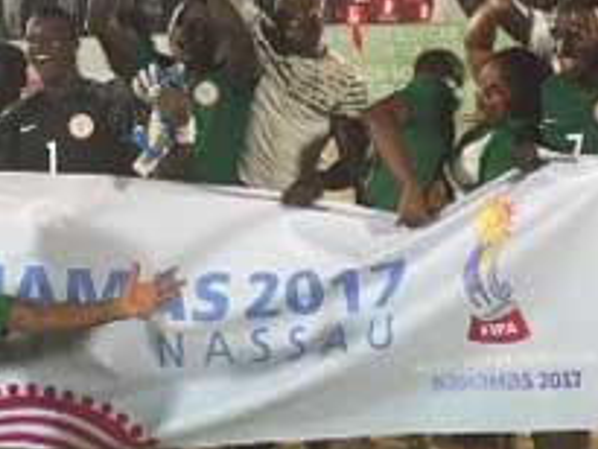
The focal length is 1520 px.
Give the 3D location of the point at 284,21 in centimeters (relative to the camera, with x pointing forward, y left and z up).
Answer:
(537, 5, 71)

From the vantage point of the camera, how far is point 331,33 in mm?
17329

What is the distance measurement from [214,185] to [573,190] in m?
1.24

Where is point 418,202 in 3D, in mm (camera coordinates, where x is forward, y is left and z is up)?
(5062, -385, 71)

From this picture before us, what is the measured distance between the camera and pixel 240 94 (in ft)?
18.0

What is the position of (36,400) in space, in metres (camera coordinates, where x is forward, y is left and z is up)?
(5.35, 0.93, -0.63)

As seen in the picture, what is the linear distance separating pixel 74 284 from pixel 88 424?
50cm

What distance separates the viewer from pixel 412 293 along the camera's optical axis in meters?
5.14

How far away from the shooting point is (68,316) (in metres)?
4.74

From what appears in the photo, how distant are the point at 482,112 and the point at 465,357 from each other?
0.82 m

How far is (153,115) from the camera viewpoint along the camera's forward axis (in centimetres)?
639

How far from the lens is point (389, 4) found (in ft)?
52.0

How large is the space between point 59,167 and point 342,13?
615 inches

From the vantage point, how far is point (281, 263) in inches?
205

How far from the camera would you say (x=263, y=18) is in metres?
5.69

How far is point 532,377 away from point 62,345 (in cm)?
161

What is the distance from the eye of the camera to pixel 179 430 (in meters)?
5.30
